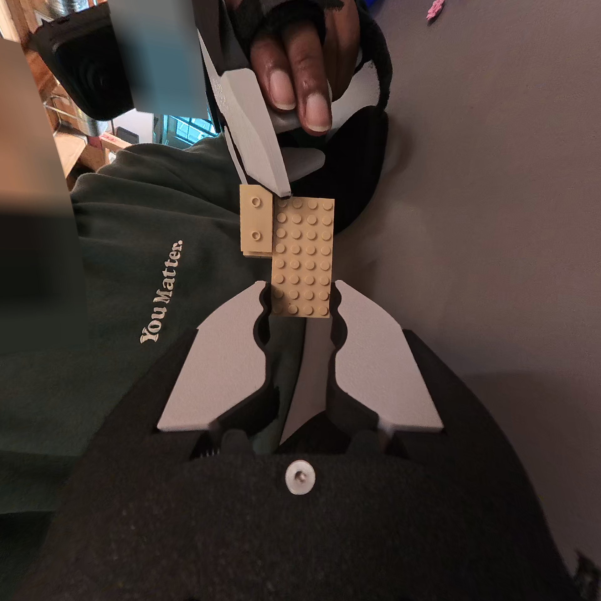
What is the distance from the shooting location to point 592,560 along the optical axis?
7.6cm

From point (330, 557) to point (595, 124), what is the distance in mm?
171

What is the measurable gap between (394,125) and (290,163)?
0.408 feet

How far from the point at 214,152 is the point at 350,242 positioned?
10.49 inches

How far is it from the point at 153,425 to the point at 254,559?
38 millimetres

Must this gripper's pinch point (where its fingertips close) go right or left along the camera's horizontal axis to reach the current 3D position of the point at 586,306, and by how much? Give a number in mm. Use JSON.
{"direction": "right", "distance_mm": 103}

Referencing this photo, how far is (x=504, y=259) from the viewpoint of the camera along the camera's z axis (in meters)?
0.119

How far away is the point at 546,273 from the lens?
103 mm

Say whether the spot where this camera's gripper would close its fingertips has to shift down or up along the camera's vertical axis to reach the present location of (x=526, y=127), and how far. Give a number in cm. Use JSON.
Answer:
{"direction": "up", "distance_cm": 7.7}

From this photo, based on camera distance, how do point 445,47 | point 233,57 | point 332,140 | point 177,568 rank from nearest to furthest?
point 177,568, point 233,57, point 445,47, point 332,140

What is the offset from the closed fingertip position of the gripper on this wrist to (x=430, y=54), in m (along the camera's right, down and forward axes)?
(0.105, -0.191, 0.060)

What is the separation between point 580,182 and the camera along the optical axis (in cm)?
10.1

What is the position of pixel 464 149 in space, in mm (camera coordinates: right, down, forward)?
(100, -92, 154)

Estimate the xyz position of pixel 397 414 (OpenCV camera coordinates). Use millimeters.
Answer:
(25, 29, 65)

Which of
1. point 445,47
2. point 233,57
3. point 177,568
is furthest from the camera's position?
point 445,47

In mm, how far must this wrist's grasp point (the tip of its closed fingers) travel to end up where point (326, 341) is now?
104

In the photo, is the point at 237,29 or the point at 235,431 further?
the point at 237,29

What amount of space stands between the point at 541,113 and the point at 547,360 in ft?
0.381

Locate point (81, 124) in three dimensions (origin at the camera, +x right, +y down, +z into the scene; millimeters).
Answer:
(-3331, -2680, 3831)

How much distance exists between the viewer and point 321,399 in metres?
0.219

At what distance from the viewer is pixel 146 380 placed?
0.074m

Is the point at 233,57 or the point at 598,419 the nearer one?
the point at 598,419

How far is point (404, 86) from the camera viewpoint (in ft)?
0.738

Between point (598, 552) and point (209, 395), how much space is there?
0.125 metres

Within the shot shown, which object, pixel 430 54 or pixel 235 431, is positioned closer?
pixel 235 431

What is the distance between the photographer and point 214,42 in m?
0.109

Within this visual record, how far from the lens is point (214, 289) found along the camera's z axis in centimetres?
28.3
